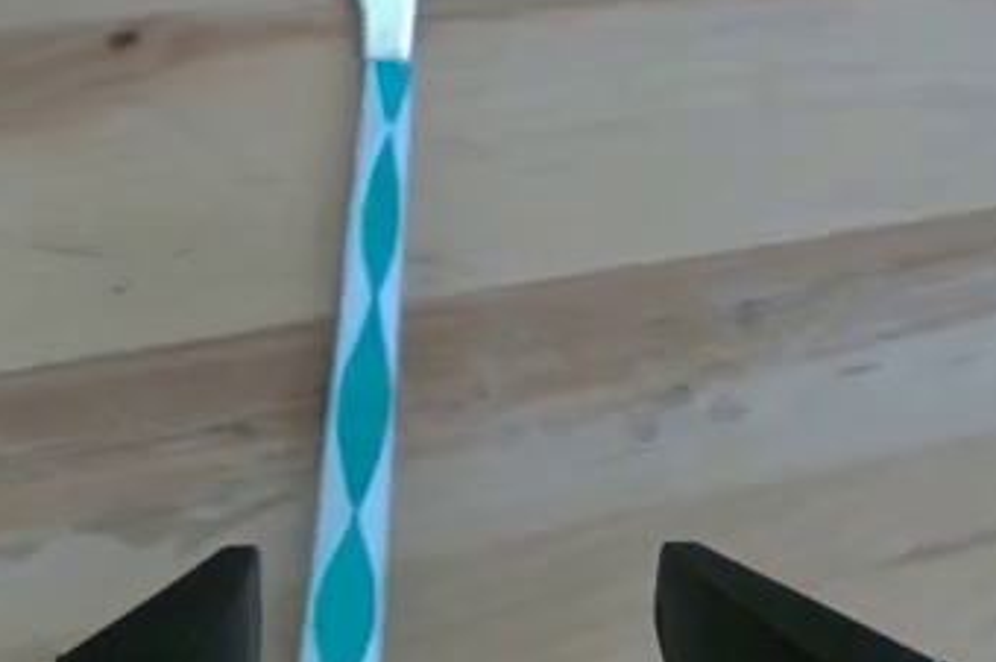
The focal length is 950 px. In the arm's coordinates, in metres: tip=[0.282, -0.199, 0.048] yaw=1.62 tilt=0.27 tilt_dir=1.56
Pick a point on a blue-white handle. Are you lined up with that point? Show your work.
Blue-white handle: at (344, 631)
Where the gripper would land: (348, 423)
Error right in the picture ~ -0.003 m
Error up in the picture ~ -0.037 m
Picture right, in the arm's axes = (cos(yaw), sin(yaw)) = (cos(1.62), sin(1.62)) = (-0.049, 0.999)
Picture up, in the arm's axes = (-sin(yaw), cos(yaw)) = (-0.999, -0.049)
Move = error right * picture right + error up * picture up = -0.003 * (-0.049, 0.999) + (-0.037) * (-0.999, -0.049) = (0.037, -0.001) m
New position = tip + move = (0.282, -0.199) + (0.037, -0.001) = (0.319, -0.200) m
Distance to move = sqrt(0.037**2 + (-0.001)**2) = 0.037 m
Lined up (within 0.02 m)? 0.037 >= 0.02, so no
